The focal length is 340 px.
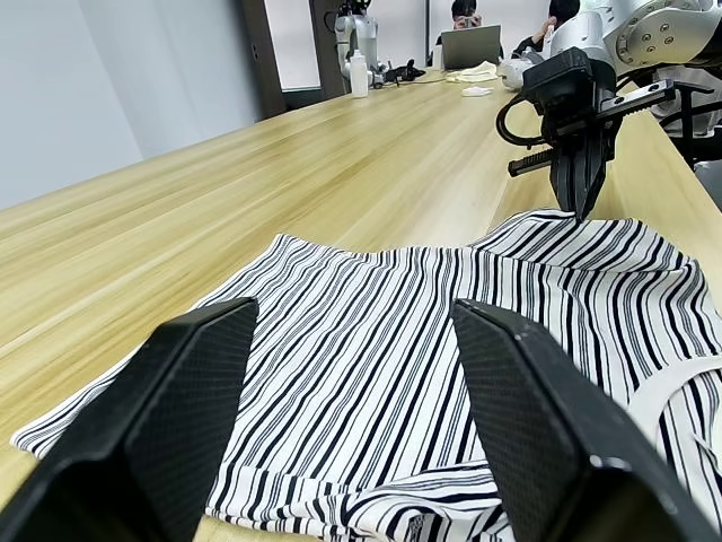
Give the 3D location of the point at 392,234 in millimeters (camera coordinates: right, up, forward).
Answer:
(31, 67, 403)

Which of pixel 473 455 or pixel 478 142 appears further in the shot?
pixel 478 142

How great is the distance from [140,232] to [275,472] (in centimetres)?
42.8

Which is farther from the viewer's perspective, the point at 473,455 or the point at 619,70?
the point at 619,70

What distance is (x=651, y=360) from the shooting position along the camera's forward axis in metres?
0.227

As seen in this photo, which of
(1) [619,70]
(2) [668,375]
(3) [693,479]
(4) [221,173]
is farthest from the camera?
(4) [221,173]

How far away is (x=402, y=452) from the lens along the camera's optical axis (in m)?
0.196

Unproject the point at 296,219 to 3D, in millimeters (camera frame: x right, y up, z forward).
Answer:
(-94, 96, 463)

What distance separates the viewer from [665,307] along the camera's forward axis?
0.852 ft

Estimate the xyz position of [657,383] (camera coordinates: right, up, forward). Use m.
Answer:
(0.181, -0.057, 0.211)

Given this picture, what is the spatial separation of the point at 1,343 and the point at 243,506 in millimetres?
293

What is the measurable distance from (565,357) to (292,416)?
0.189 metres

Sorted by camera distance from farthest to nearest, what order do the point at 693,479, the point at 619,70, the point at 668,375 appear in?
1. the point at 619,70
2. the point at 668,375
3. the point at 693,479

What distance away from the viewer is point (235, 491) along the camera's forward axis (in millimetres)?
180

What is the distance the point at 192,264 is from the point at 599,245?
404 mm

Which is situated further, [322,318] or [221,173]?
[221,173]

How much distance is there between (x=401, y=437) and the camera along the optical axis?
7.99 inches

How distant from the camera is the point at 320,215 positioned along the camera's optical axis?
47.0 cm

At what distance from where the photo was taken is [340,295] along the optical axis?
307 mm

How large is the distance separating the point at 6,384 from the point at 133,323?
93 millimetres

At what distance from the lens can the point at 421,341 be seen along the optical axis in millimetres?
255

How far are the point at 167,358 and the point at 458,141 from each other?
0.790 m

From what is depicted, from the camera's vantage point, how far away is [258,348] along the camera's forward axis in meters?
0.264
